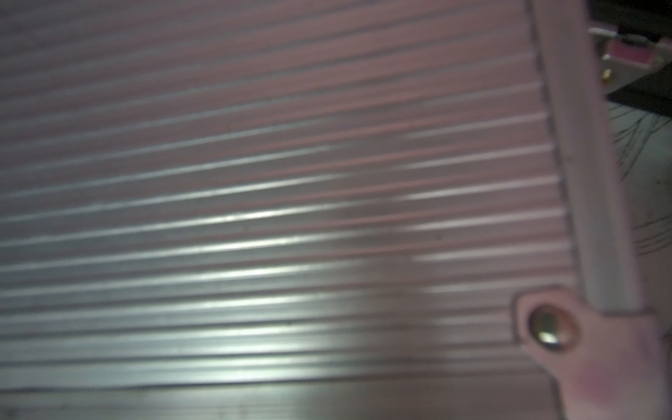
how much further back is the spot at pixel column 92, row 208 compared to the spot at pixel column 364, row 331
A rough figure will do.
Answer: 1 inch
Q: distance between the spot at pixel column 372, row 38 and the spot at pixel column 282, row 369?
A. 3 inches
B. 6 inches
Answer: B
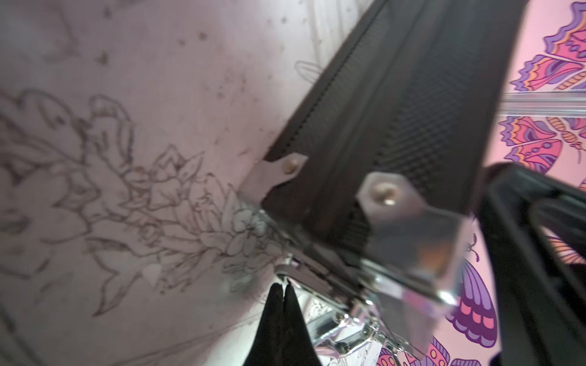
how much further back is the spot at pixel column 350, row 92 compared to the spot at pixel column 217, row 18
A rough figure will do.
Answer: 1 inch
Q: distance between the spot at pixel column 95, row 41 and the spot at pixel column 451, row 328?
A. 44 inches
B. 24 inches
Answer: B
